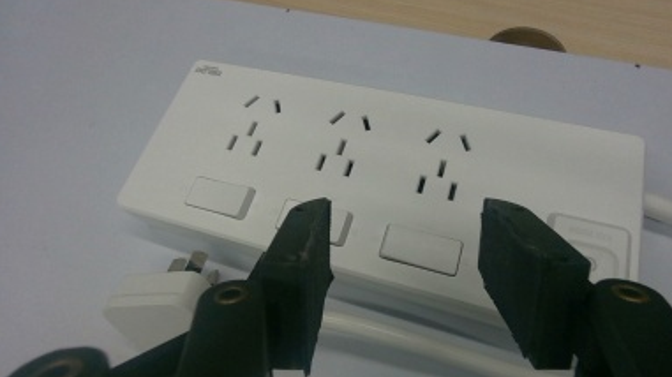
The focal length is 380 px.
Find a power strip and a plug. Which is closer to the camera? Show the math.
Power strip: pixel (272, 140), depth ≈ 17.2 cm
Plug: pixel (150, 307), depth ≈ 13.6 cm
Compare the depths: 13.6 < 17.2
Answer: plug
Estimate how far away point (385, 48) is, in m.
0.219
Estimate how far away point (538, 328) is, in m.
0.073
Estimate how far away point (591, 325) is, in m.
0.066
